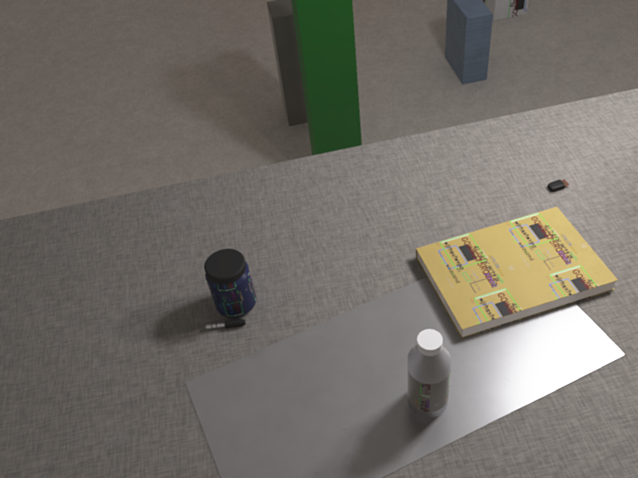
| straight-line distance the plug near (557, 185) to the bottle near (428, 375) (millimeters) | 504 |
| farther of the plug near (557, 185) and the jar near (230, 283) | plug |
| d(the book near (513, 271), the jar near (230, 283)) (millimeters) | 423 |
